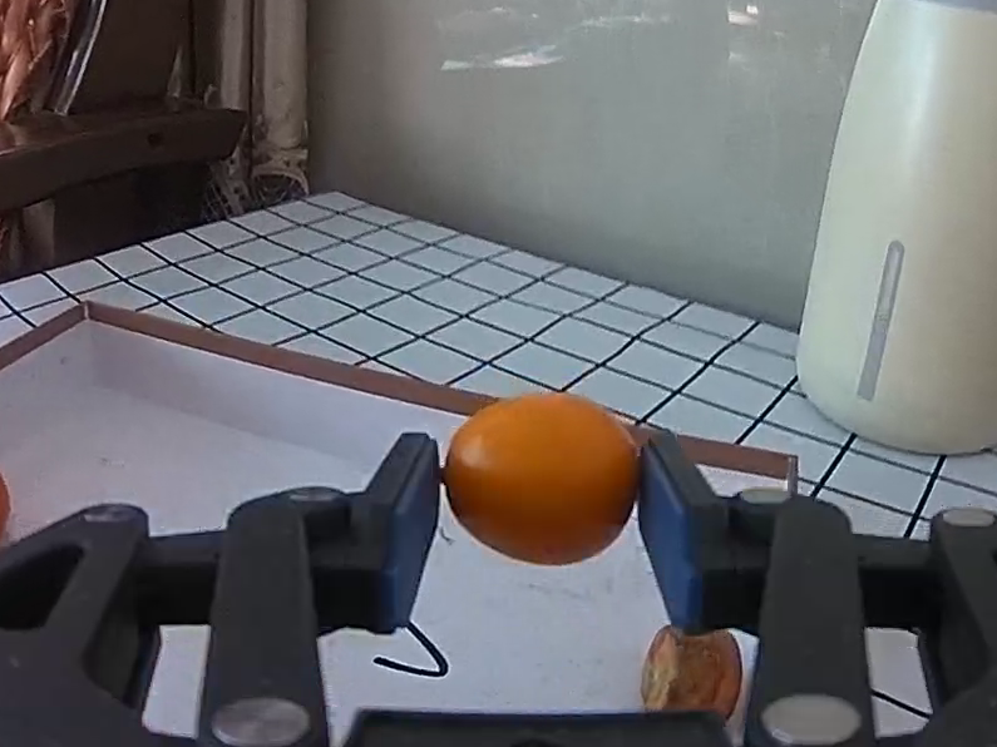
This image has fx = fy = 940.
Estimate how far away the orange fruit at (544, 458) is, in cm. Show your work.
True size ~ 2.5 cm
Edge pixels: (522, 559), (559, 395)
Size in the image = sqrt((559 - 522)**2 + (559 - 395)**2) = 168 px
Distance = focal length * true size / size in the image = 940 * 2.5 / 168 = 14.0 cm
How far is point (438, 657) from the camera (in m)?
0.29
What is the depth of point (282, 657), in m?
0.06
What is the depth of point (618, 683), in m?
0.28
